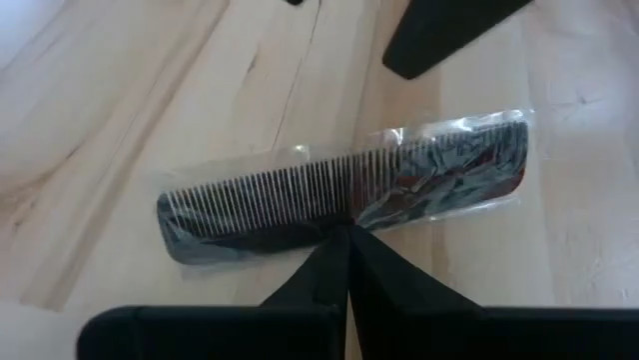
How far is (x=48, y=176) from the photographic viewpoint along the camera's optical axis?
0.115m

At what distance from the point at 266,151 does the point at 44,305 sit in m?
0.085

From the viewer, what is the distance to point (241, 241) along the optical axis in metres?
0.104

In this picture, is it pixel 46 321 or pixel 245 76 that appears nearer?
pixel 46 321

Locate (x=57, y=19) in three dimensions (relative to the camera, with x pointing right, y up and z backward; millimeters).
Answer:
(-124, 77, -150)

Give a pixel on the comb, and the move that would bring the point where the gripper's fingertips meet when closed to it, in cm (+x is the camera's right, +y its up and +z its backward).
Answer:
(339, 190), offset (-0.4, 1.7, 0.3)

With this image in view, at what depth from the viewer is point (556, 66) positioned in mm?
164

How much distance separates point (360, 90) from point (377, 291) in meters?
0.100

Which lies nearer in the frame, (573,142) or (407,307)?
(407,307)

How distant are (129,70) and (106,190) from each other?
0.058m

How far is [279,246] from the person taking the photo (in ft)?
0.350

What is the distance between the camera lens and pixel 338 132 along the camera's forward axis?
13.4 cm

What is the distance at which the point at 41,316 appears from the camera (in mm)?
95

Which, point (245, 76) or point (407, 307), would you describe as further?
point (245, 76)

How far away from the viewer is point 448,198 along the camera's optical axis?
0.112 m

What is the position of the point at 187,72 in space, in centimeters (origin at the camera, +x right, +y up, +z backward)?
(-5.9, 4.9, -14.2)

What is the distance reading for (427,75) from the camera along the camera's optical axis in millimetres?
153

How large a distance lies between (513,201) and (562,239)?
0.021 metres
